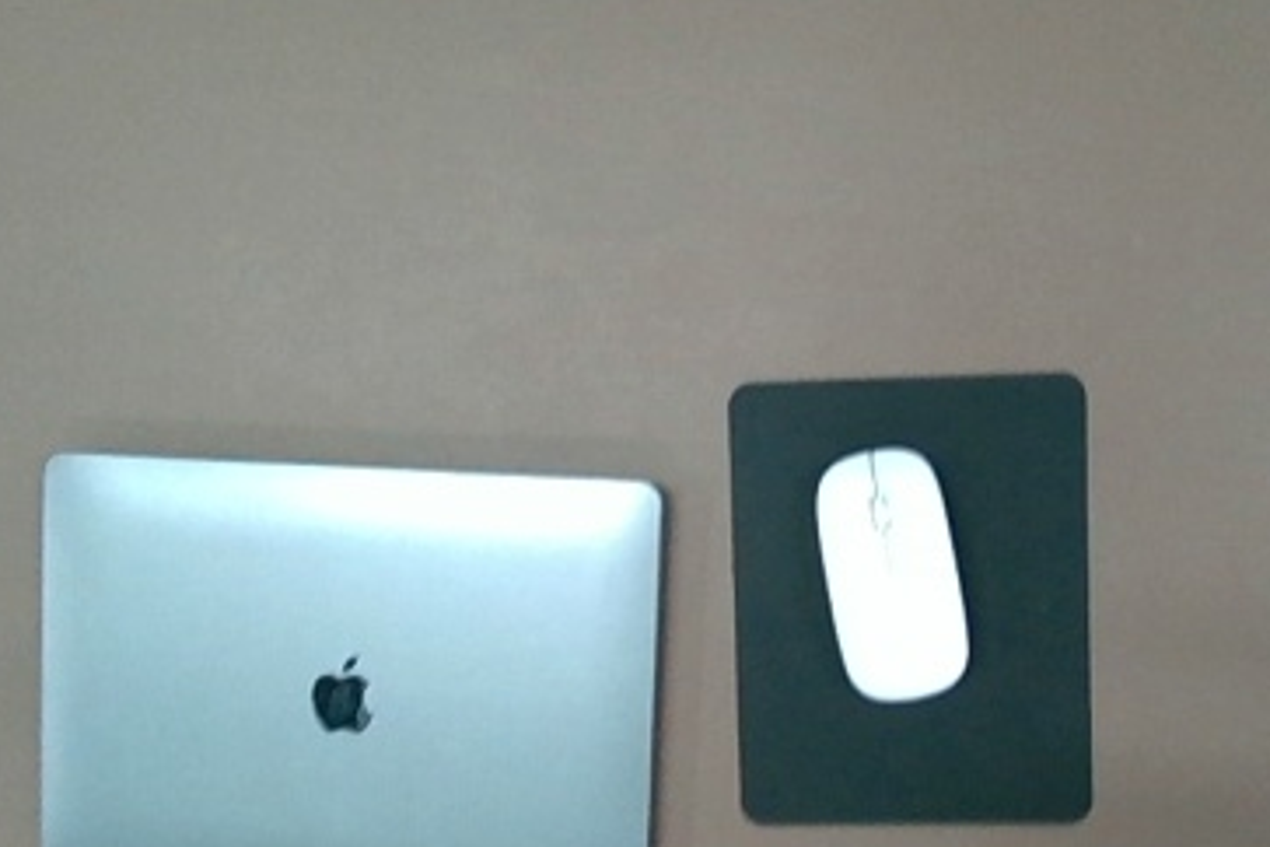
the mouse real width	5.9cm.
the mouse depth	61.0cm.
the mouse longest visible dimension	11.6cm.
the silver laptop distance from viewpoint	64.8cm.
